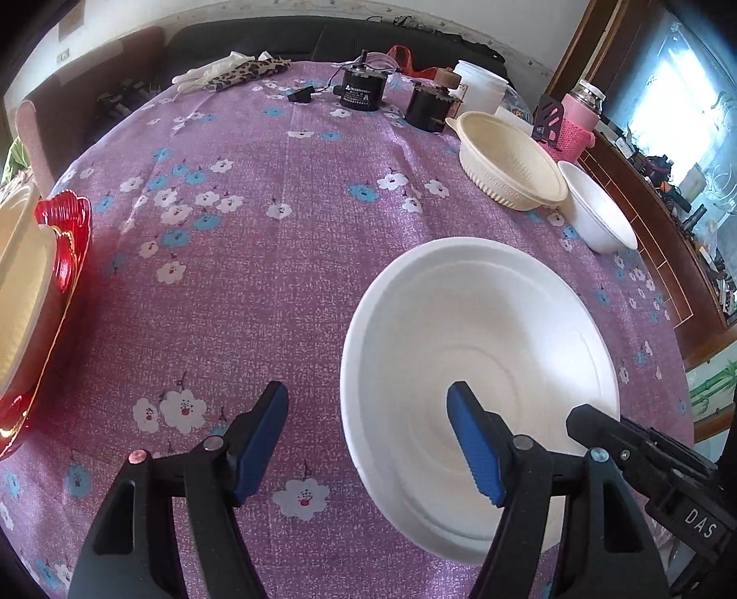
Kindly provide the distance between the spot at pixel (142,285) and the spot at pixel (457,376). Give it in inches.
Around 8.0 inches.

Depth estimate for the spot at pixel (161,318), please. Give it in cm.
Around 13.4 centimeters.

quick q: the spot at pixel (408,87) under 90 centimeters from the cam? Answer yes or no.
Yes.

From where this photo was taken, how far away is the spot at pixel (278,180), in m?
Around 0.208 meters.

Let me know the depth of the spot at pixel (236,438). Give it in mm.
Around 73 millimeters.

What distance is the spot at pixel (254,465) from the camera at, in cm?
Around 7.3 centimeters.

